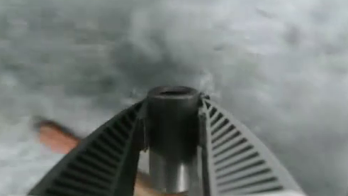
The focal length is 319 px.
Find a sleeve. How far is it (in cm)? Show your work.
Pixel: (173, 118)
Edges: (173, 87), (173, 192)
Size in pixels = 192 − 87 = 105 px
Physical size ≈ 3.8 cm
Depth = focal length × physical size ÷ size in pixels = 319 × 3.8 ÷ 105 = 11.5 cm
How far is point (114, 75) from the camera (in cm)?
13.9
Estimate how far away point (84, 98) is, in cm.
13.9
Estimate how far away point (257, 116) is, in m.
0.15
